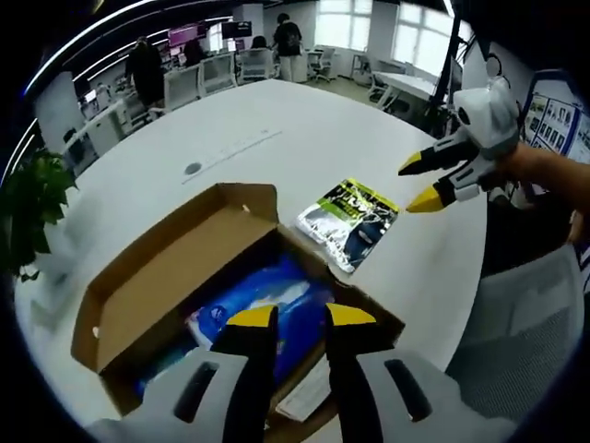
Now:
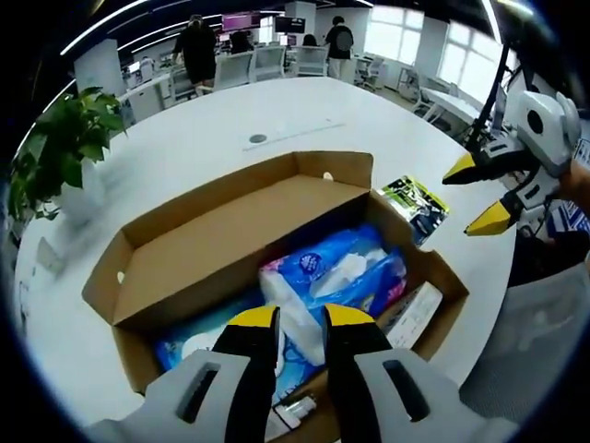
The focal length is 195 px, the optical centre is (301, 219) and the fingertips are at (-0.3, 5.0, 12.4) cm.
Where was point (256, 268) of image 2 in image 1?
[183, 319]
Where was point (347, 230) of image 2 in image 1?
[263, 269]
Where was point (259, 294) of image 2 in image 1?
[192, 340]
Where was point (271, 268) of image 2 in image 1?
[192, 319]
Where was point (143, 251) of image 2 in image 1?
[109, 304]
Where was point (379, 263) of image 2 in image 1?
[288, 307]
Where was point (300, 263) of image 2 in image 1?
[210, 316]
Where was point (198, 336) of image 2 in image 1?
[163, 373]
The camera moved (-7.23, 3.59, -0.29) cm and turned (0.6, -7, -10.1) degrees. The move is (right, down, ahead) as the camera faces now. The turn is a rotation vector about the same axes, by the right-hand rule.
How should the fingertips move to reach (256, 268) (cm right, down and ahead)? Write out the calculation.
Match in image 1: (183, 319)
Lens distortion: too large to triangulate
Depth by eye ≈ 16.0 cm
Right of the camera ≈ -3.8 cm
Down from the camera ≈ 4.2 cm
From the fingertips = (right, down, depth) − fingertips = (-3.8, 4.2, 16.0) − (-0.3, 5.0, 12.4) = (-3.5, -0.8, 3.6) cm
Between the fingers? no
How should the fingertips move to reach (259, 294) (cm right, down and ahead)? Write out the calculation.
Match in image 1: (192, 340)
Lens distortion: too large to triangulate
Depth by eye ≈ 17.9 cm
Right of the camera ≈ -4.2 cm
Down from the camera ≈ 7.5 cm
From the fingertips = (right, down, depth) − fingertips = (-4.2, 7.5, 17.9) − (-0.3, 5.0, 12.4) = (-3.9, 2.5, 5.5) cm
Between the fingers? no
